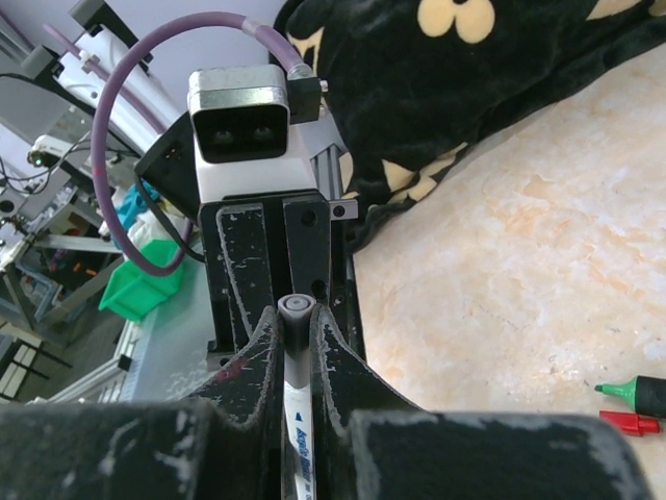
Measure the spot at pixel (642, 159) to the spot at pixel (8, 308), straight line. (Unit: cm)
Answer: Approx. 398.4 centimeters
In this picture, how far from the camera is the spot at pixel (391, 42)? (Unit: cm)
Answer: Approx. 54.9 centimeters
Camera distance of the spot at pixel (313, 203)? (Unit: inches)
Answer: Approx. 8.1 inches
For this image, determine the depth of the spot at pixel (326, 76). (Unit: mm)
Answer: Approx. 614 millimeters
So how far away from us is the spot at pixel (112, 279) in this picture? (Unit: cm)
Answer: Approx. 96.6 centimeters
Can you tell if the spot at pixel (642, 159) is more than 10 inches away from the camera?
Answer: Yep
